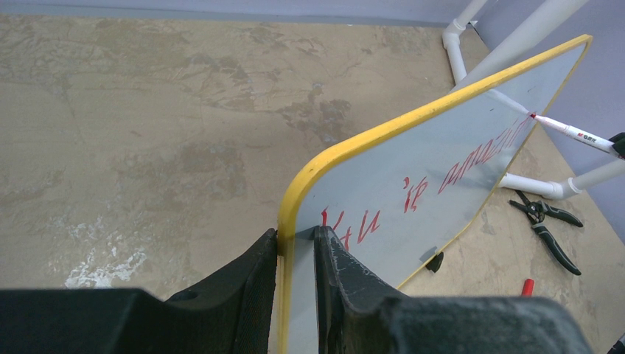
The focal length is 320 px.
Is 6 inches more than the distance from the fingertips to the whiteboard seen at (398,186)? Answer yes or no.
Yes.
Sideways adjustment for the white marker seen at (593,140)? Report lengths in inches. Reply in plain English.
The left-right offset of the white marker seen at (593,140) with respect to the end effector is 10.4 inches right.
